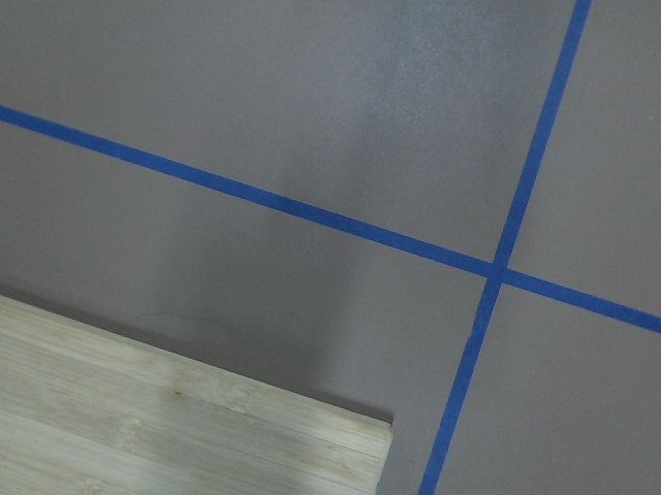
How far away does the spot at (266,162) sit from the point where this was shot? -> 0.321 metres
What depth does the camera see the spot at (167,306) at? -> 0.320 metres
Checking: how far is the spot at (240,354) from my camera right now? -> 0.317 metres
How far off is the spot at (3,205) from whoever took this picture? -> 0.326 metres
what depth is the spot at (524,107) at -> 0.316 metres
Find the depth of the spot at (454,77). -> 0.319 metres
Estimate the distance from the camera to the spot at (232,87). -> 0.324 metres
